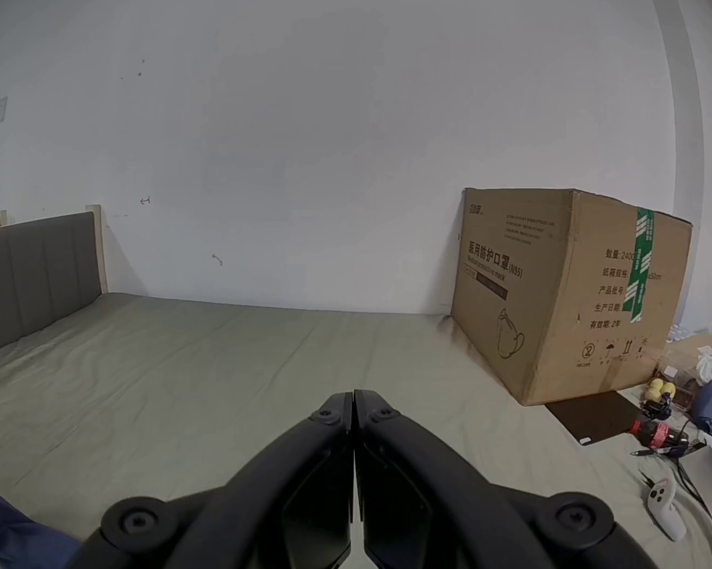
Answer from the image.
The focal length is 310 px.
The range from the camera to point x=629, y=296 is 56.1 centimetres.
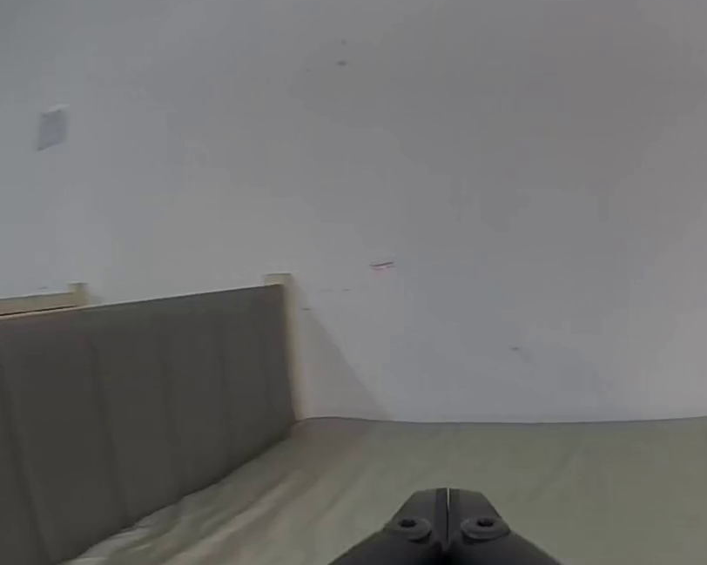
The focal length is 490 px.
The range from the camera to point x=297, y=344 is 134.9 centimetres.
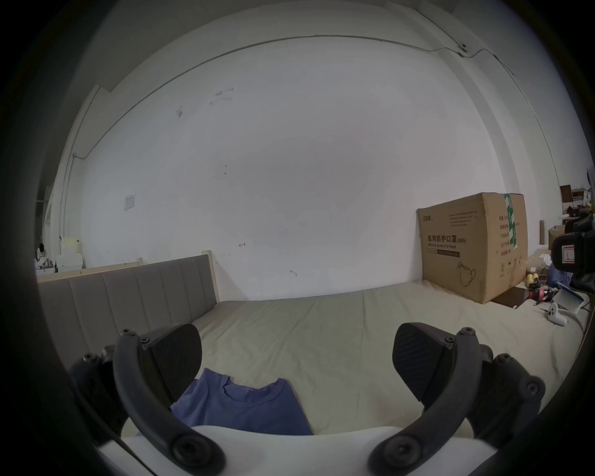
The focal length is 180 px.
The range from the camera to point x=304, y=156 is 114.1 centimetres.
